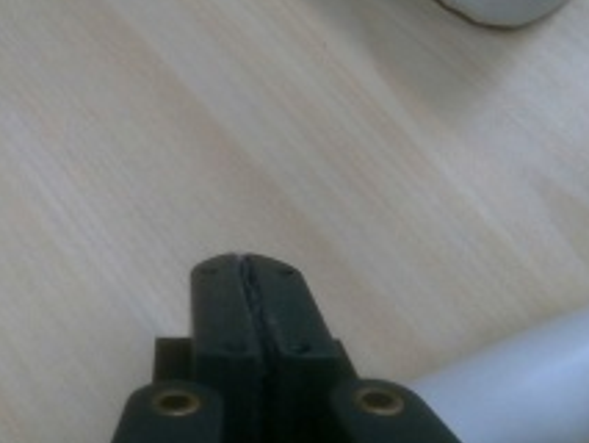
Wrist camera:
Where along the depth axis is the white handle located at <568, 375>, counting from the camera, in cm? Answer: 14.0 centimeters.
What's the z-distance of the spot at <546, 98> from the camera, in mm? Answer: 205 millimeters.
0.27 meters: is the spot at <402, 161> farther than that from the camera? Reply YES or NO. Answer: NO.
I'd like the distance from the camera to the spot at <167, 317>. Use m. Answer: 0.131 meters.
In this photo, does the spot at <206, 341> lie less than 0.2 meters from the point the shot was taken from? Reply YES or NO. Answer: YES.
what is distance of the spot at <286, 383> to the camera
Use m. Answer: 0.076 meters.
